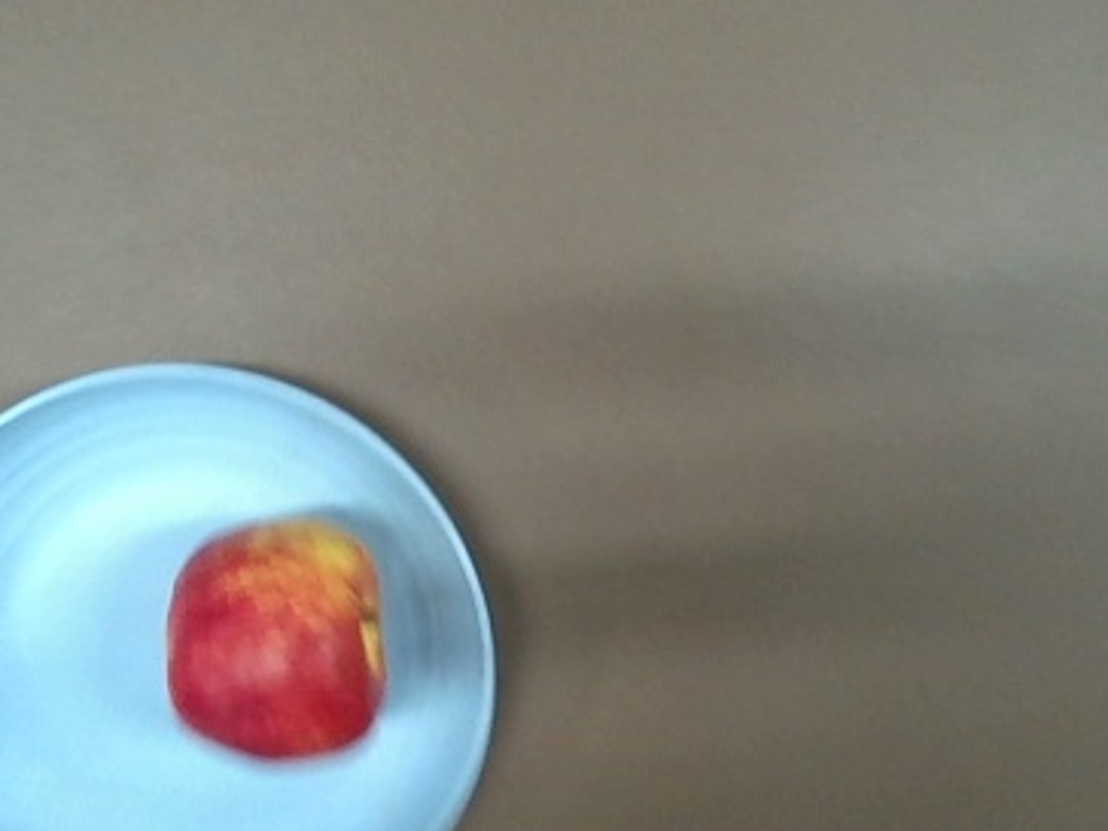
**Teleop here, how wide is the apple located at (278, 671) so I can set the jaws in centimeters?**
6.0

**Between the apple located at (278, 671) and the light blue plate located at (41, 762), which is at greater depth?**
light blue plate

